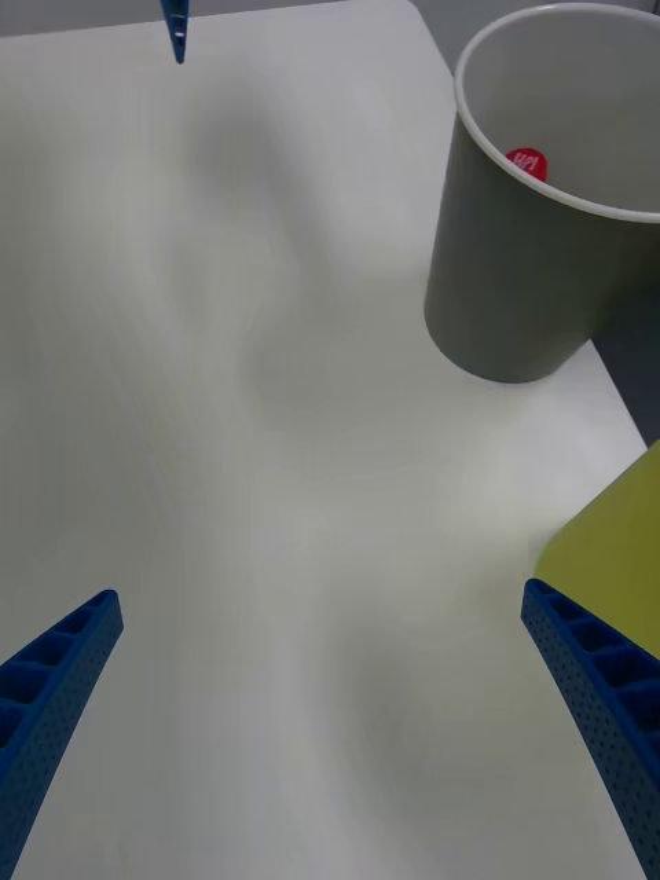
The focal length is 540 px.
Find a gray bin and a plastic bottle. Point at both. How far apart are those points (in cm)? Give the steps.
Gray bin: pixel (502, 296), depth ≈ 40.5 cm
Plastic bottle: pixel (525, 162), depth ≈ 33.4 cm
Difference across the image ≈ 6.5 cm
Depth difference = 40.5 − 33.4 = 7.1 cm
Straight-line distance = √(difference across the image² + depth difference²) = √(6.5² + 7.1²) = 9.6 cm
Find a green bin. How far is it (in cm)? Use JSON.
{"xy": [620, 530], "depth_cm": 28.9}
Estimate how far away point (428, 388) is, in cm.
51.6
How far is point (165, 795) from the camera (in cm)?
37.3
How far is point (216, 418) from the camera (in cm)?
49.6
